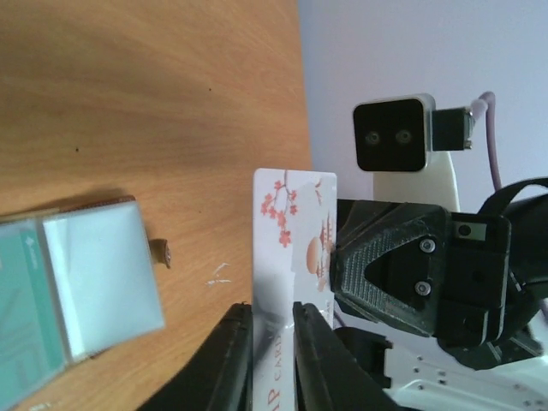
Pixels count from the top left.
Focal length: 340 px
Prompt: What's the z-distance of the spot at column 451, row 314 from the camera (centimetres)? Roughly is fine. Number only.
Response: 17

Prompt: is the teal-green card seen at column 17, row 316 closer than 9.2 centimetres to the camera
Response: no

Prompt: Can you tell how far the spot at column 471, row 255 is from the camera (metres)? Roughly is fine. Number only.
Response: 0.17

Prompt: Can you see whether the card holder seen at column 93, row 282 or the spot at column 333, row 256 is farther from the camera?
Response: card holder seen at column 93, row 282

